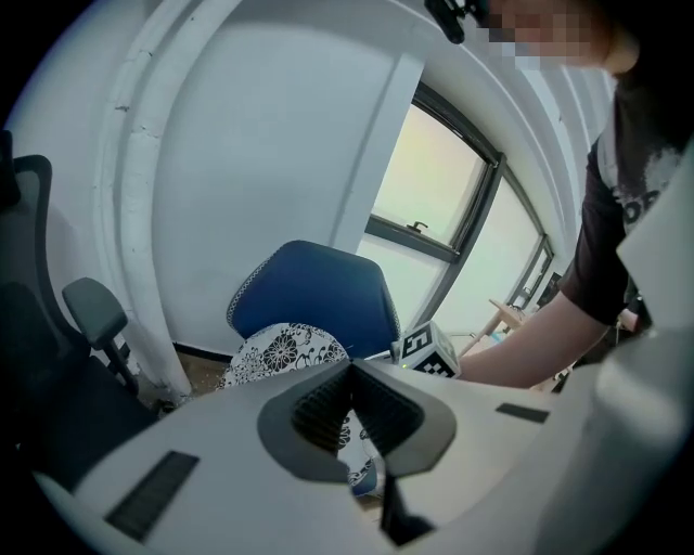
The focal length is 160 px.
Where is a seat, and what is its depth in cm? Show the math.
Position in the image: (331, 289)
Opposite edges: (244, 283), (395, 311)
Apparent size = sqrt((395 - 244)^2 + (311 - 283)^2) = 154 px
True size ≈ 40.7 cm
Distance from the camera = focal length * true size / apparent size = 160 * 40.7 / 154 = 42.3 cm
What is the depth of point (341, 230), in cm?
55.3
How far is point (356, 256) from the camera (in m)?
0.440
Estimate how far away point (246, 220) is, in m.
0.476
